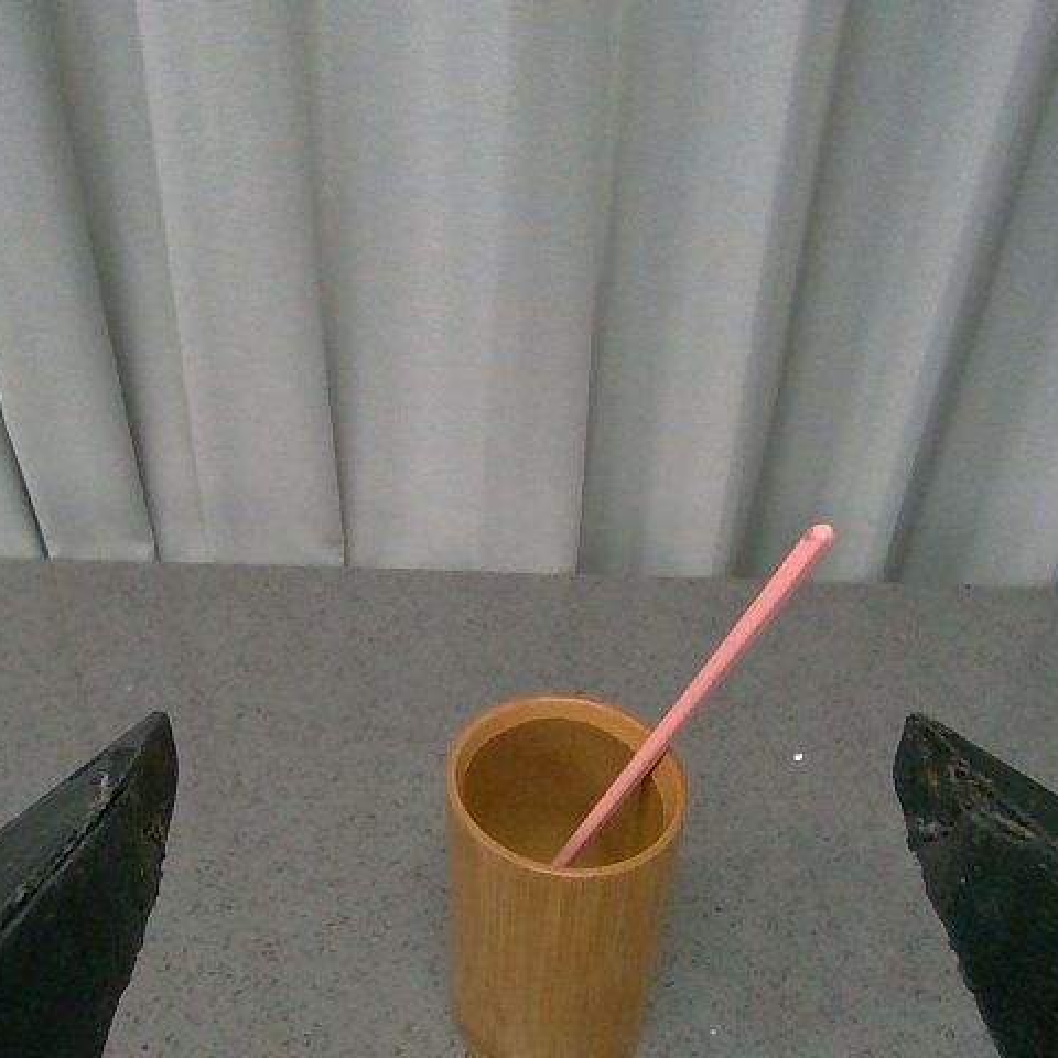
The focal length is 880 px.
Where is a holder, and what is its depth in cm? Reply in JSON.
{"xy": [565, 878], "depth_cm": 27.0}
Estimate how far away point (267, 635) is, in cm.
57.4
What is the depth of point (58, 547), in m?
0.647
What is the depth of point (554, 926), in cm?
28.1
